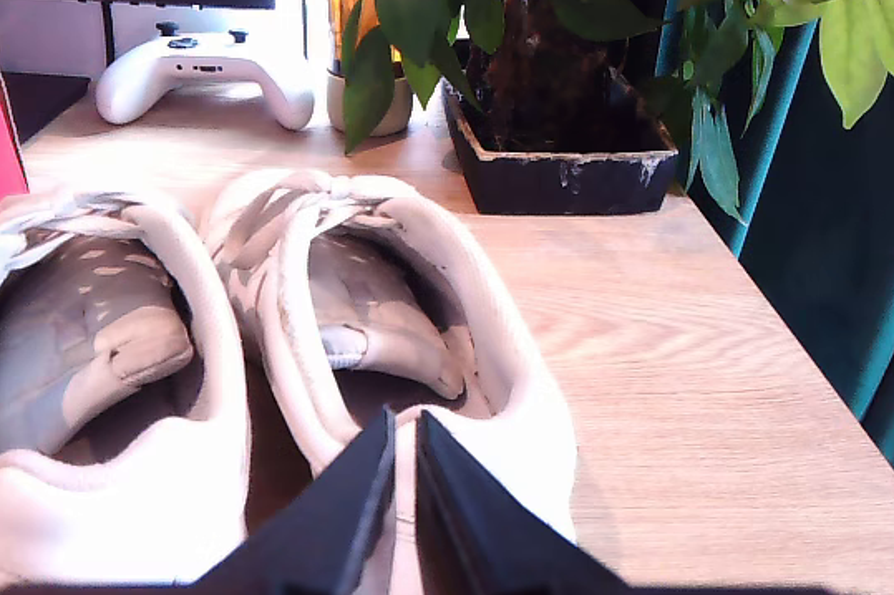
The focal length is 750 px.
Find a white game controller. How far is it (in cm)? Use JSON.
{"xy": [203, 75], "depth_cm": 56.4}
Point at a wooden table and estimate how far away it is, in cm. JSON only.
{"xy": [714, 372], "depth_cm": 33.9}
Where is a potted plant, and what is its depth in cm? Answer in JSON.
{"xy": [564, 57], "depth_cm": 47.2}
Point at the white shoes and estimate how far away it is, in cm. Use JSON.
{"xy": [382, 322], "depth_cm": 27.1}
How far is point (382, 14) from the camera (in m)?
0.414
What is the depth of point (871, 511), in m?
0.276
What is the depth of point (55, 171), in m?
0.487
